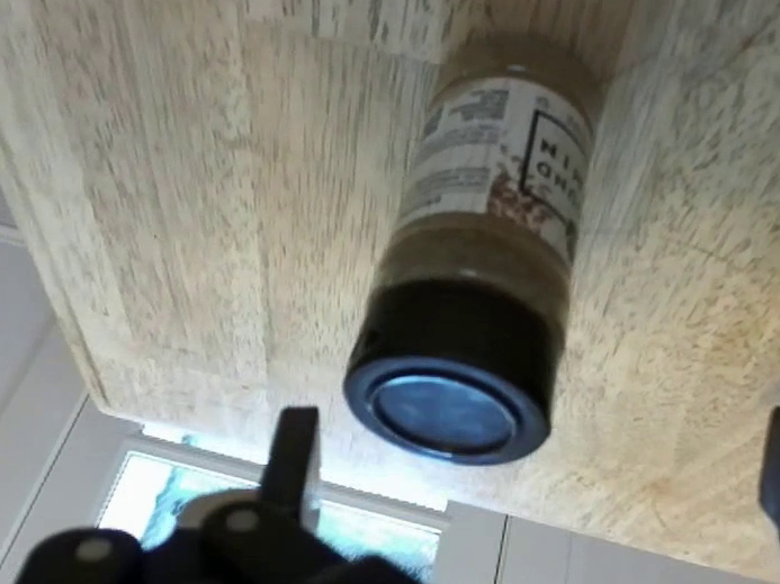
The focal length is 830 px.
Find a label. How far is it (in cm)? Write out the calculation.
Pixel: (503, 151)
Edge pixels: (419, 144), (585, 181)
Size in the image = sqrt((585 - 419)**2 + (181 - 144)**2) = 170 px
True size ~ 4.1 cm
Distance from the camera = focal length * true size / size in the image = 830 * 4.1 / 170 = 20.0 cm
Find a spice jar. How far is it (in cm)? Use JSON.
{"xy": [463, 328], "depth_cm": 16.1}
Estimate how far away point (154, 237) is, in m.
0.325
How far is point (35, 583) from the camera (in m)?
0.101
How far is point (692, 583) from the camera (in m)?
1.829
